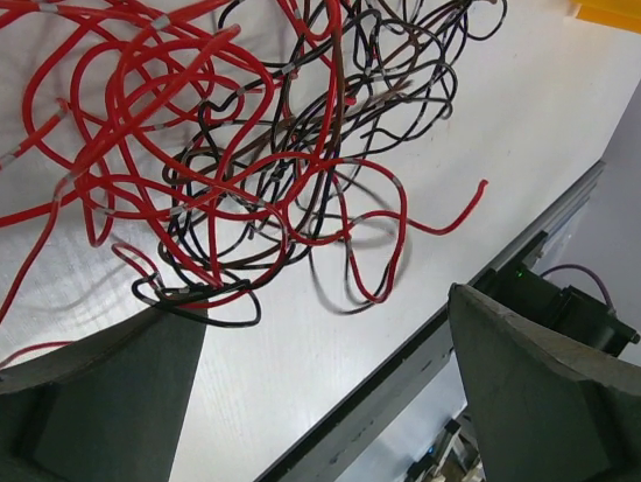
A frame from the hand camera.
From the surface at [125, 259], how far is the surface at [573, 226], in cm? 81.6 centimetres
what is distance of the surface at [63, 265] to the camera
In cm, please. 13.8 centimetres
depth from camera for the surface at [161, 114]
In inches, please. 5.4 inches
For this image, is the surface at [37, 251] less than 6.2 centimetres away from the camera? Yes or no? no
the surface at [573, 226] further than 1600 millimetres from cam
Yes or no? no
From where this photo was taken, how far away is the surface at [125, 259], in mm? 154 millimetres
